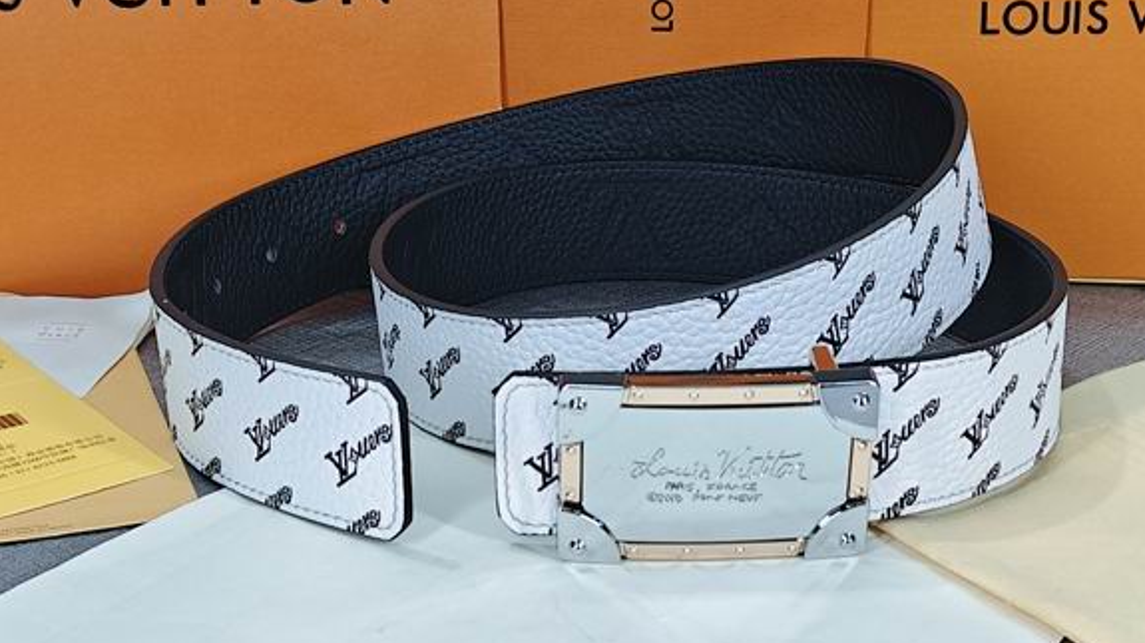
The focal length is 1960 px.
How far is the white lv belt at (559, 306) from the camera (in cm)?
53.9
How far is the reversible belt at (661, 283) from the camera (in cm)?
53.9
